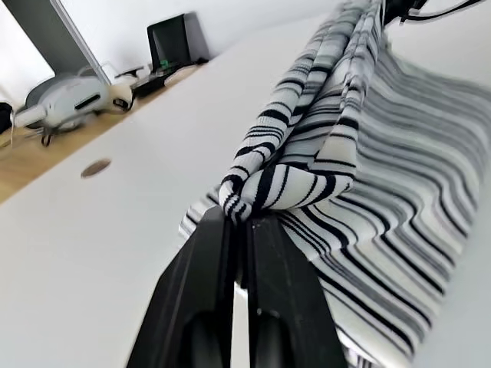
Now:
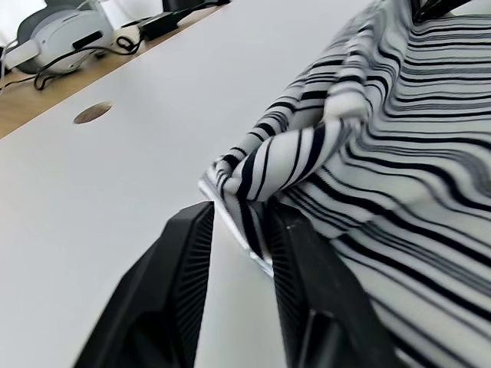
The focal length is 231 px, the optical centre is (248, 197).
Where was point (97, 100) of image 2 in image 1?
[98, 156]
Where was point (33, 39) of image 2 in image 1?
[40, 104]
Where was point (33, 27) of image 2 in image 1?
[40, 94]
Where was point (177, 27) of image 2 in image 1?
[165, 85]
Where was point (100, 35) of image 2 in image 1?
[99, 97]
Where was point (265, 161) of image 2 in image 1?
moved
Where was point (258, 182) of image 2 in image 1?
moved
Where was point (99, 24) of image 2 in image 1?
[98, 89]
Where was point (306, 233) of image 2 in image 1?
on the gripper
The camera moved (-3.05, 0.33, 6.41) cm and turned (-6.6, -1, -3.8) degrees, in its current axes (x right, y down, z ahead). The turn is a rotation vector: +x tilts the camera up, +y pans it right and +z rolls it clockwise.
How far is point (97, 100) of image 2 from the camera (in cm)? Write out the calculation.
In image 1: (98, 156)
Lens distortion: small
Without the rotation = (98, 156) rotated by (6.6, 1, 3.8) degrees = (103, 118)
Parallax in y = 118 − 100 = 18 px
Pixels from centre = 118 − 197 = -79 px
Depth = (focal length × move down − pixels from centre × move ahead) / parallax = (231 × 0.33 − (-79) × 6.41) / 18 = (76.23 − (-506.39)) / 18 = 582.62 / 18 = 32.4 cm
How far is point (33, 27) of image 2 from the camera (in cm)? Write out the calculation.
In image 1: (40, 94)
Lens distortion: too large to triangulate
Depth ≈ 42.1 cm
